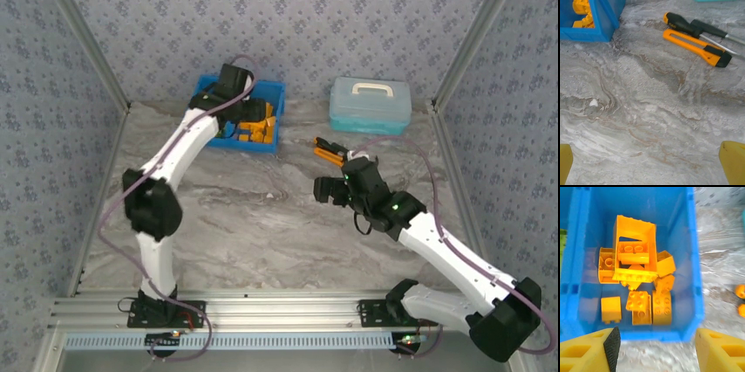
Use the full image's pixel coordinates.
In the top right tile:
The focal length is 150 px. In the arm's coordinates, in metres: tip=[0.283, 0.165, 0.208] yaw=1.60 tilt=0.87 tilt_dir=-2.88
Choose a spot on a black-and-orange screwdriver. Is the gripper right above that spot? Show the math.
Black-and-orange screwdriver: at (682, 25)
Going straight down, the gripper lands at: (674, 152)
Offset right in the picture ≈ 0.043 m
Offset up in the picture ≈ 0.254 m
Picture right, in the arm's axes = (cos(yaw), sin(yaw)) = (cos(1.60), sin(1.60)) = (-0.029, 1.000)
Picture up, in the arm's axes = (-sin(yaw), cos(yaw)) = (-1.000, -0.029)
Move = offset right · picture right + offset up · picture up = 0.043 · (-0.029, 1.000) + 0.254 · (-1.000, -0.029) = (-0.255, 0.036) m
Goal = tip + move = (0.283, 0.165) + (-0.255, 0.036) = (0.028, 0.201) m
Distance to move = √((-0.255)² + 0.036²) = 0.258 m
Lined up (within 0.02 m)? 0.258 ≥ 0.02, so no
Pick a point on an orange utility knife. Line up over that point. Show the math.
Orange utility knife: at (696, 47)
Going straight down, the gripper lands at: (674, 152)
Offset right in the picture ≈ 0.064 m
Offset up in the picture ≈ 0.199 m
Picture right, in the arm's axes = (cos(yaw), sin(yaw)) = (cos(1.60), sin(1.60)) = (-0.029, 1.000)
Picture up, in the arm's axes = (-sin(yaw), cos(yaw)) = (-1.000, -0.029)
Move = offset right · picture right + offset up · picture up = 0.064 · (-0.029, 1.000) + 0.199 · (-1.000, -0.029) = (-0.201, 0.058) m
Goal = tip + move = (0.283, 0.165) + (-0.201, 0.058) = (0.082, 0.223) m
Distance to move = √((-0.201)² + 0.058²) = 0.209 m
Already lined up (within 0.02 m)? 0.209 ≥ 0.02, so no
